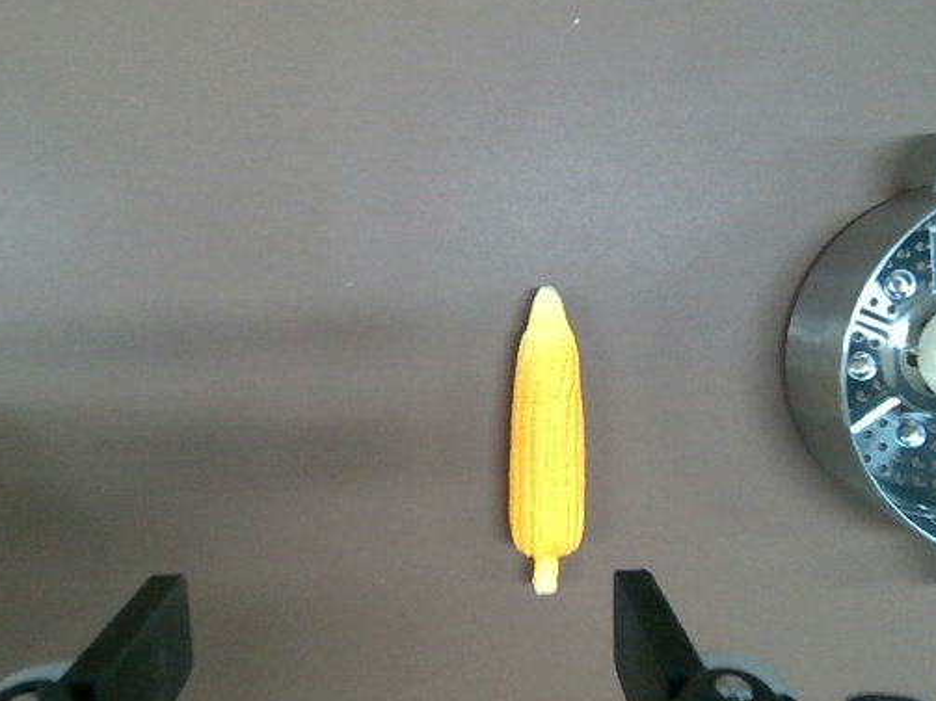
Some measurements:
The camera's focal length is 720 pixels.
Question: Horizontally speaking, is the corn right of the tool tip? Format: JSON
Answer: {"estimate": true}

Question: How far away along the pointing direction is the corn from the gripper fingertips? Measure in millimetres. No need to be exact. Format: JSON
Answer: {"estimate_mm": 300}

